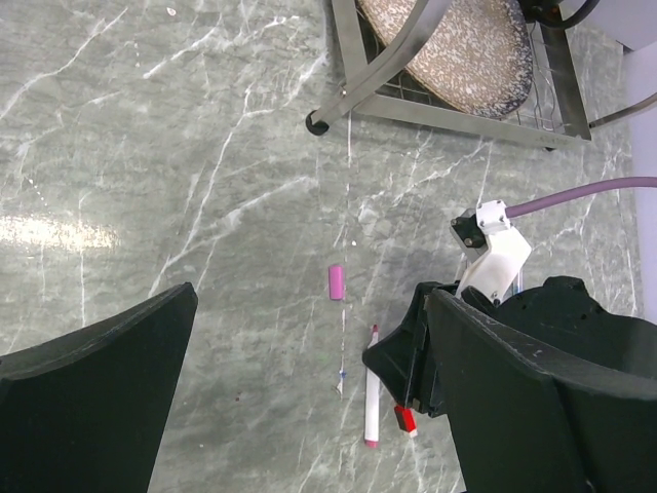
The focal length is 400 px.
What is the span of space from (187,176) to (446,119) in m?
0.25

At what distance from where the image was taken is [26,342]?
261 mm

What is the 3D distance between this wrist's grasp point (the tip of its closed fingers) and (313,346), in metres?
0.22

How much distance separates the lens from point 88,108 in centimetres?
29.4

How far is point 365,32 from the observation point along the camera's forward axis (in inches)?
15.34

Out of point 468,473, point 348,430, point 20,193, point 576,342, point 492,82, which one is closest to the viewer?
point 468,473

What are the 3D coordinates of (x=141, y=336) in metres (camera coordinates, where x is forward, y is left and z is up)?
(0.106, 0.049, -0.023)

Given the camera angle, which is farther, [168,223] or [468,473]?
[168,223]

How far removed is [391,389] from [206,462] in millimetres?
157

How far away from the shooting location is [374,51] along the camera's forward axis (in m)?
0.41

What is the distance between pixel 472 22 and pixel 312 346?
1.337ft

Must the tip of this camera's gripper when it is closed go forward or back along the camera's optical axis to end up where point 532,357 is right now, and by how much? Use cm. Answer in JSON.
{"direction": "back", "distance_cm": 6.7}

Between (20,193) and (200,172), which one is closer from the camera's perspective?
(20,193)

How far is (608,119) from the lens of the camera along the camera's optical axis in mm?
505

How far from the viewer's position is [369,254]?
1.325ft

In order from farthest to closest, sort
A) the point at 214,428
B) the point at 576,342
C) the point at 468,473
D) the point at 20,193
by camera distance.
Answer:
the point at 214,428
the point at 20,193
the point at 576,342
the point at 468,473

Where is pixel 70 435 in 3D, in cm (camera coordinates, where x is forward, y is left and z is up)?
(7.8, 5.1, -3.7)

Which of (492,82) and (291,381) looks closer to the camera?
(291,381)

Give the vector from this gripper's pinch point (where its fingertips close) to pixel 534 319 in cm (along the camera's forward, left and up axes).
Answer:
(5.0, -11.0, -1.8)

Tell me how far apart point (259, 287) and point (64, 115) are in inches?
7.58

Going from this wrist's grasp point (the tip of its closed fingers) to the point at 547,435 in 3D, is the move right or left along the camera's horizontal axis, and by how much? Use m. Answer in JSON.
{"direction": "right", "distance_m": 0.044}

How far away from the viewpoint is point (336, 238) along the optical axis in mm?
387

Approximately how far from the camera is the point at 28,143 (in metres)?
0.27

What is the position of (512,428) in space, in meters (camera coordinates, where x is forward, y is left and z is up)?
(0.081, -0.038, -0.036)

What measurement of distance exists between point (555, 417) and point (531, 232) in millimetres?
533

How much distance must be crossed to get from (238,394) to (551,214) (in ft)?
1.61

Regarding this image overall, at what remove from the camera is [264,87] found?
36.8 centimetres
